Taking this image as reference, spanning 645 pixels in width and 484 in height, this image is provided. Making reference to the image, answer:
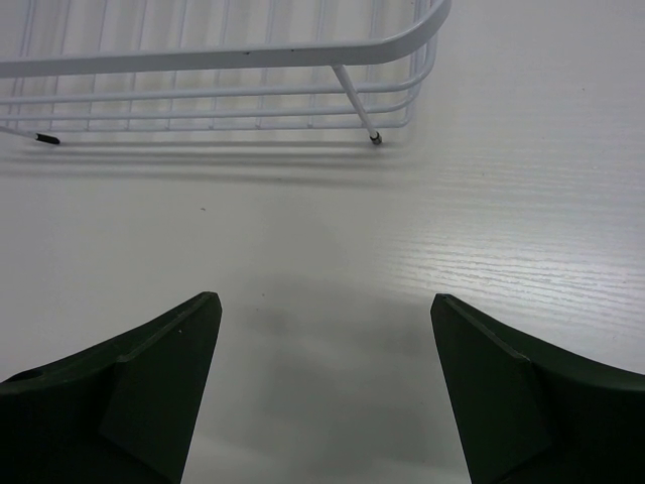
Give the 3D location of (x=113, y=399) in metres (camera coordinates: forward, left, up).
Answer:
(0.079, 0.043, -0.031)

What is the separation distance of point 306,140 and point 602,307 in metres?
0.174

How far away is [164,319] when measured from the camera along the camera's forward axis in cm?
11.4

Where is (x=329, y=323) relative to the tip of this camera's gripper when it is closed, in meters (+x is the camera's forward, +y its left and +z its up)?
(0.065, -0.002, -0.020)

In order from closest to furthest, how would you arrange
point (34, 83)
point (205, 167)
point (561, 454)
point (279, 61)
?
point (561, 454) < point (279, 61) < point (205, 167) < point (34, 83)

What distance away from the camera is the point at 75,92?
281mm

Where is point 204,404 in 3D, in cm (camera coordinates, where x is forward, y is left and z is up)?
(22.4, 7.2, -9.0)

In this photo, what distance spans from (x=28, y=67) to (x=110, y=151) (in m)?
0.129

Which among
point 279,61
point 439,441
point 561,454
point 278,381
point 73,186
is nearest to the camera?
point 561,454

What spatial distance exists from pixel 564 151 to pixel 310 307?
153 mm

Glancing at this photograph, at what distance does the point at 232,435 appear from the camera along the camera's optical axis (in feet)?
0.715

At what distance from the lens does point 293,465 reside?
0.681 ft

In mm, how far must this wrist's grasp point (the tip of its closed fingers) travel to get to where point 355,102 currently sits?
79

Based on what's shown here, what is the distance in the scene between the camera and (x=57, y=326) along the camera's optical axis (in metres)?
0.256

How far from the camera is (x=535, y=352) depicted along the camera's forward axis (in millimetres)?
88

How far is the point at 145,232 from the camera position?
0.250 metres

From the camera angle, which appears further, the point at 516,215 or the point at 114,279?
the point at 114,279

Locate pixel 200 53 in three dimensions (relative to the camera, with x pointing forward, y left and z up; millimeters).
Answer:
(121, 40, 59)

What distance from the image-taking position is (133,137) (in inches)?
10.36

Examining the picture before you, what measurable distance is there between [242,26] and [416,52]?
4.55 inches

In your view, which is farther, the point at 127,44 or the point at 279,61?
the point at 127,44

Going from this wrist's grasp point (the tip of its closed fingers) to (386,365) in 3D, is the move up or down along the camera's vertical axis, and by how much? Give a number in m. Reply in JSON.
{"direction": "down", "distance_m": 0.039}

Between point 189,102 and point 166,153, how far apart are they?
3.7 cm

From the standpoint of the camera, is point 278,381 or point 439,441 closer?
point 439,441

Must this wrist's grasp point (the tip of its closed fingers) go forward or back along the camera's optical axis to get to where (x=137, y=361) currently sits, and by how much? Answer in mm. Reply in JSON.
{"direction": "back", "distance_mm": 61}

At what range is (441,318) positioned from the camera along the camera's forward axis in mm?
139
